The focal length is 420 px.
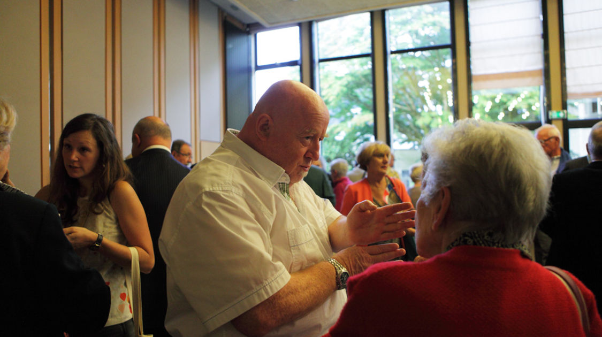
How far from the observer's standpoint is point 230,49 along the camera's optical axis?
8.49m

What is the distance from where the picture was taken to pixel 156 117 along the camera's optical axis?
2.81 meters

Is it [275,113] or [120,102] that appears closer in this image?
[275,113]

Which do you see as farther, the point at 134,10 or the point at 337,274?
the point at 134,10

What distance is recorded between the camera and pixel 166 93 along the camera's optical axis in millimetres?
6801

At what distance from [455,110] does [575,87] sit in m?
1.96

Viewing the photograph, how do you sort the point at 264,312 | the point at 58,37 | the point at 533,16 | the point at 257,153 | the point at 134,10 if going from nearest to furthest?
1. the point at 264,312
2. the point at 257,153
3. the point at 58,37
4. the point at 134,10
5. the point at 533,16

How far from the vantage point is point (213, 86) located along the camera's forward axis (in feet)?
26.4

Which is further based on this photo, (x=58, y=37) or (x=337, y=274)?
(x=58, y=37)

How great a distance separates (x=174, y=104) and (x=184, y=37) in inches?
49.3

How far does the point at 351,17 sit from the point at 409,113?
7.46ft

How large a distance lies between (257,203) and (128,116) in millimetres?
5337

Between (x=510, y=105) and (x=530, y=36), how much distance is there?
1.27 m

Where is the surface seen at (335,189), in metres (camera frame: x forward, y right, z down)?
(5.20, 0.43, 0.26)

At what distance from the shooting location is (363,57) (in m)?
8.23

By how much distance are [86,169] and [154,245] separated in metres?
0.70

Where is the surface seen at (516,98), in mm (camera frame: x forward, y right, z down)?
(7461, 3862, -1254)

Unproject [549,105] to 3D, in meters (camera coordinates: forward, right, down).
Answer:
(7.20, 4.30, -1.10)

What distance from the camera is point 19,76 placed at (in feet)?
14.9

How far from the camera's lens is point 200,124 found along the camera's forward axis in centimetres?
763

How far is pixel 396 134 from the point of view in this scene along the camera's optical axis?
26.6 feet

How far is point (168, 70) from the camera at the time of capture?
689 cm

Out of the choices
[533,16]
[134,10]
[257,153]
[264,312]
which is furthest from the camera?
[533,16]
